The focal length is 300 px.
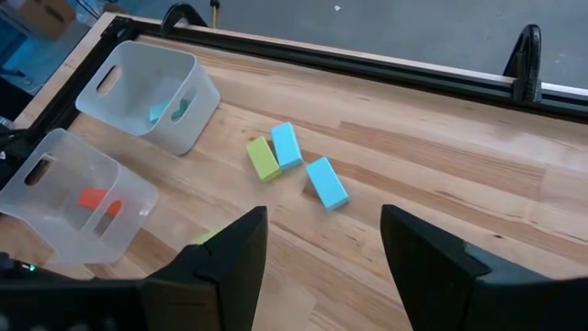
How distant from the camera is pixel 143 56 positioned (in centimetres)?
50.5

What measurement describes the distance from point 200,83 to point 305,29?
1492mm

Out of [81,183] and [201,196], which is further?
[81,183]

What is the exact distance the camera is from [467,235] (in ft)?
0.985

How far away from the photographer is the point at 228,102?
47.9 cm

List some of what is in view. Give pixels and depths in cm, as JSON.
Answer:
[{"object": "green block", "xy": [264, 159], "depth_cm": 39.5}]

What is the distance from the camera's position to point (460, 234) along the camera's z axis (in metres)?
0.302

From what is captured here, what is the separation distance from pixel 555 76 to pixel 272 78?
129.8cm

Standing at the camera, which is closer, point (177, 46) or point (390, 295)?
point (390, 295)

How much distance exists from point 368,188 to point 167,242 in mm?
280

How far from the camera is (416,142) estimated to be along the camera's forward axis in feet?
1.165

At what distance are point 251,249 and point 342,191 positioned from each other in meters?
0.271

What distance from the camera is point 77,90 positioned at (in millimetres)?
611

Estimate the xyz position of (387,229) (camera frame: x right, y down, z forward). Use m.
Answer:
(0.029, 0.021, 0.099)

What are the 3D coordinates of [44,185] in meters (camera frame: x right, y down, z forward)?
(-0.408, 0.030, 0.470)

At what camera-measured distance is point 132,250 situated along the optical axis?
420 mm

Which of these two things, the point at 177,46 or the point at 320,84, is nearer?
the point at 320,84

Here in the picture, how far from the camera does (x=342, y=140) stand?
1.272 ft
